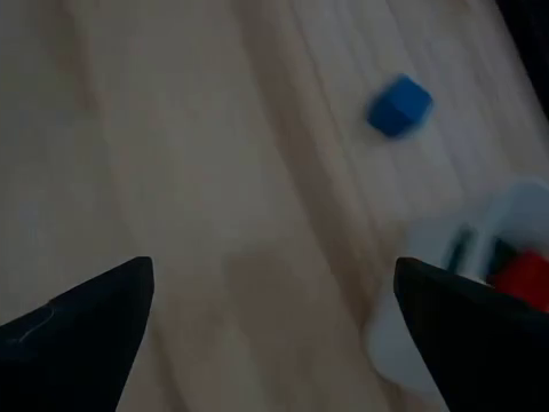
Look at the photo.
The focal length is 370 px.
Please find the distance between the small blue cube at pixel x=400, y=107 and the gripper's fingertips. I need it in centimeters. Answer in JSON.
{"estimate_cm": 20.1}
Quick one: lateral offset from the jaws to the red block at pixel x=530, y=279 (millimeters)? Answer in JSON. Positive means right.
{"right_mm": 175}
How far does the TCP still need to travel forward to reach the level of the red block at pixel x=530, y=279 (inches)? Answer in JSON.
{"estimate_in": 4.4}
